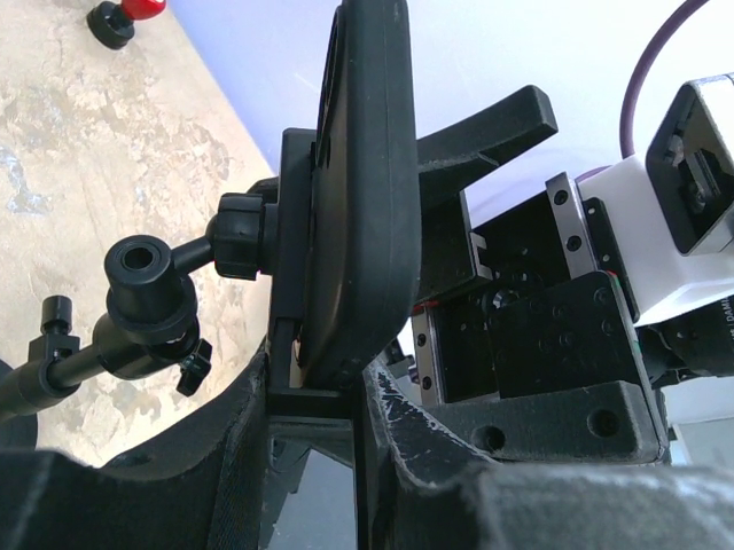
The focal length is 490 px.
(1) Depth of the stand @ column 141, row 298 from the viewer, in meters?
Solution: Roughly 0.154 m
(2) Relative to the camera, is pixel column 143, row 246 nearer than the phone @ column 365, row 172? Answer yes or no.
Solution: No
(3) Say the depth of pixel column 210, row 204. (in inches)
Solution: Roughly 22.0 in
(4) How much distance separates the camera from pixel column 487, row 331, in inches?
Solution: Roughly 8.0 in
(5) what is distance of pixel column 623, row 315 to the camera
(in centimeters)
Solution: Roughly 15.9 cm
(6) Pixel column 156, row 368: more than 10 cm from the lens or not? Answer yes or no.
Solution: Yes
